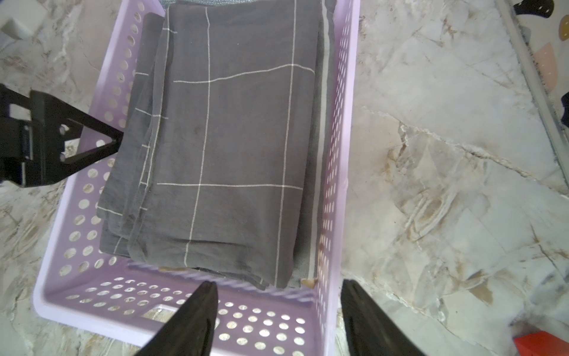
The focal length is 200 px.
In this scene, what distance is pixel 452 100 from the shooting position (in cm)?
23.5

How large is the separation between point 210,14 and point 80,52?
0.908ft

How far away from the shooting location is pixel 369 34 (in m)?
0.264

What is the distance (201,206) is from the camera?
0.179 metres

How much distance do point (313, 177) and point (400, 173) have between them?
121 millimetres

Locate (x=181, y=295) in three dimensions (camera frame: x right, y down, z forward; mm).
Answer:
(-103, 115, 208)

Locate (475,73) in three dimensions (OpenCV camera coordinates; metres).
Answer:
(0.232, -0.115, 0.237)

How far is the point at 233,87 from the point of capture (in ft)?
0.618

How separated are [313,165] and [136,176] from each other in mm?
173

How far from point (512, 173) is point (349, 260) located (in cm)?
19.5

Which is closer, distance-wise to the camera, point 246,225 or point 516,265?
point 246,225

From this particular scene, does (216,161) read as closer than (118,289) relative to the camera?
Yes

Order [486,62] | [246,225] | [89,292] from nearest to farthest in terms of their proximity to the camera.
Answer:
1. [246,225]
2. [89,292]
3. [486,62]

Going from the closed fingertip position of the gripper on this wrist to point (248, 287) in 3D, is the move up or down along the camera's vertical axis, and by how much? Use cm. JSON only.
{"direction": "down", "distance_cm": 7.0}

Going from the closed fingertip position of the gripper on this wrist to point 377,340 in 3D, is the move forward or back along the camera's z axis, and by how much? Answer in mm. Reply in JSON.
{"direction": "back", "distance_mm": 32}

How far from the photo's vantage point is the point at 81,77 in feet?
1.018

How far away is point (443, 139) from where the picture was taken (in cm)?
22.9

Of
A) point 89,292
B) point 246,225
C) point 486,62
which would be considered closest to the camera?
point 246,225

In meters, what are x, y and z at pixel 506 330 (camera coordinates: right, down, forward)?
(0.217, 0.136, 0.191)

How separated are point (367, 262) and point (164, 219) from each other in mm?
211

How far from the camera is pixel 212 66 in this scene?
0.196 m

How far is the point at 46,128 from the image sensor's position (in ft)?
0.485

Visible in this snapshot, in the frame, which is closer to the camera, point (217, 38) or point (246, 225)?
point (246, 225)

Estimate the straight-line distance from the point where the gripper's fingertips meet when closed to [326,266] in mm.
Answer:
75

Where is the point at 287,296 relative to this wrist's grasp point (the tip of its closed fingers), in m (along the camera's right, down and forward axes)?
(0.007, 0.073, 0.129)

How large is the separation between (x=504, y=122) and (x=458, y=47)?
100mm

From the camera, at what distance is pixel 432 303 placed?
203 millimetres
